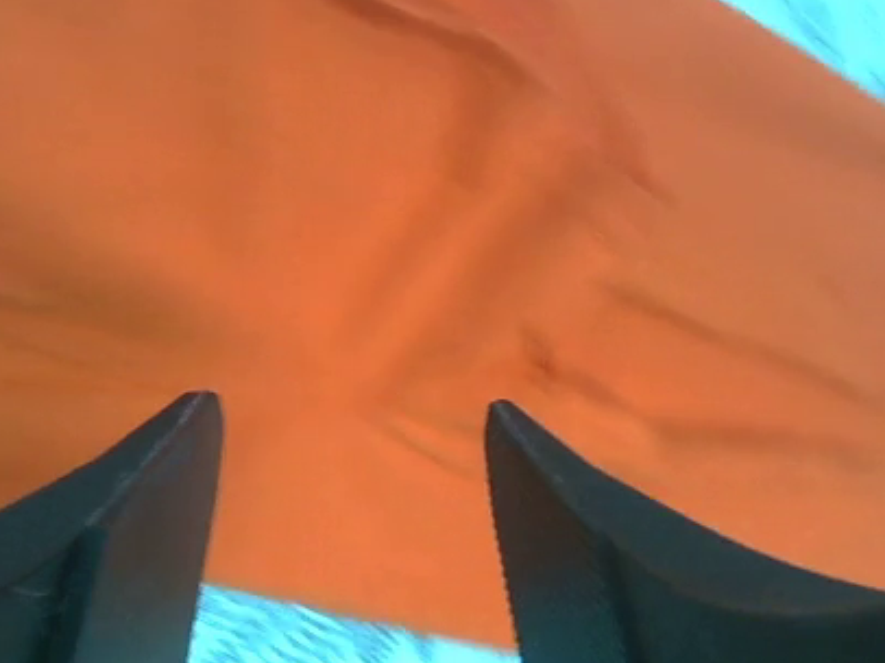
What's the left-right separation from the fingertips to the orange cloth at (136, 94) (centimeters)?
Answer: 5.3 centimeters to the left
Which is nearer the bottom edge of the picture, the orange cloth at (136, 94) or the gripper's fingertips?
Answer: the gripper's fingertips
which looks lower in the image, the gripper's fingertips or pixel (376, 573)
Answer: pixel (376, 573)
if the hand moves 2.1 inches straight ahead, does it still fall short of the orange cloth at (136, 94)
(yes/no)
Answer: yes
